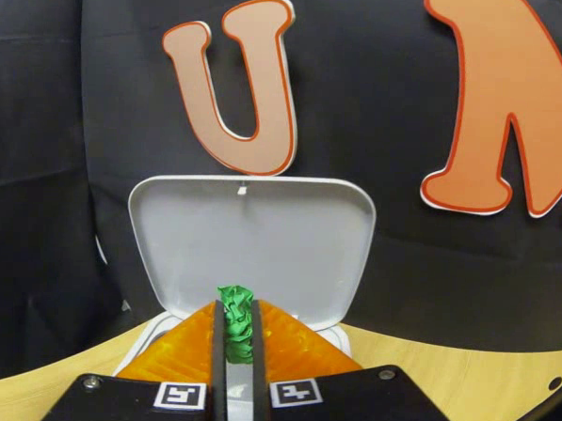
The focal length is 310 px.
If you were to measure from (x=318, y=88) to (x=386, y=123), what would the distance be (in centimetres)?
10.6

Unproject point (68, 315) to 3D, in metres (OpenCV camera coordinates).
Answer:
(-0.715, 0.457, 0.822)

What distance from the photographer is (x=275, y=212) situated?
23.5 centimetres

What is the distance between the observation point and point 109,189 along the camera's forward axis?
76.8cm

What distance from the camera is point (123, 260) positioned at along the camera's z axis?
2.759ft

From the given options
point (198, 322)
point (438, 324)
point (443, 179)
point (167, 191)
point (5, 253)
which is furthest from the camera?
point (5, 253)

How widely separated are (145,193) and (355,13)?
0.34 meters

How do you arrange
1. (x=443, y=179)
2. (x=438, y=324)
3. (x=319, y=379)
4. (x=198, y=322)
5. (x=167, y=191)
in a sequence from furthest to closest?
(x=438, y=324), (x=443, y=179), (x=167, y=191), (x=198, y=322), (x=319, y=379)

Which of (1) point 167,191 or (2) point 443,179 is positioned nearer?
(1) point 167,191

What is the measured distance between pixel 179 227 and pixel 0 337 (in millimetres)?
1029

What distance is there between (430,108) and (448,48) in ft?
0.29

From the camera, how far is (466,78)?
27.4 cm

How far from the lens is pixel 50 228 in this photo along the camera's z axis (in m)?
0.68

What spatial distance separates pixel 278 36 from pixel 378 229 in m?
0.34

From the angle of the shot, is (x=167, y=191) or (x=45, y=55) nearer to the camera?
(x=167, y=191)

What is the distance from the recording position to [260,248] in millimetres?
261

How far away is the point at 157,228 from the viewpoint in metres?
0.25

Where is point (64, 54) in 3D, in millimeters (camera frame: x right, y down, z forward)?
(-542, -444, 530)

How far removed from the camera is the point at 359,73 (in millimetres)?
343

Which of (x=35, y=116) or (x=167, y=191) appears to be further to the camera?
(x=35, y=116)

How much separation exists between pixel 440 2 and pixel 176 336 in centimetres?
41.8

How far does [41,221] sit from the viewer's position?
25.46 inches

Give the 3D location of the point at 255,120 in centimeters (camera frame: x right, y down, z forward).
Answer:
(-3.7, -15.8, 45.3)
